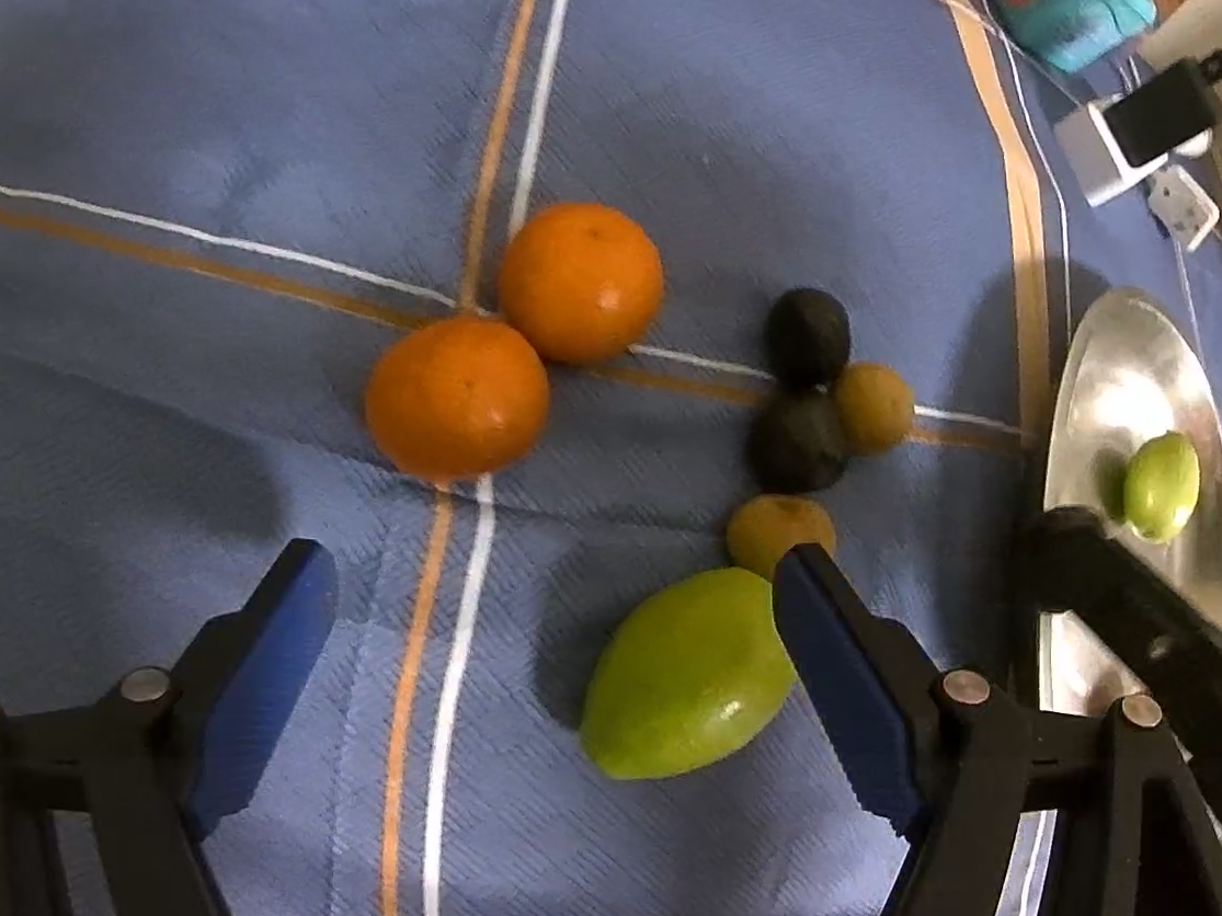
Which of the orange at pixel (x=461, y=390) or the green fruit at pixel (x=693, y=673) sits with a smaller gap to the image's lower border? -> The green fruit
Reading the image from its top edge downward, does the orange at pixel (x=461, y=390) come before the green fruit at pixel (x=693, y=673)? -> Yes
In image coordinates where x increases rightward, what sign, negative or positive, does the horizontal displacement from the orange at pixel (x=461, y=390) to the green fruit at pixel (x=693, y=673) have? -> Positive
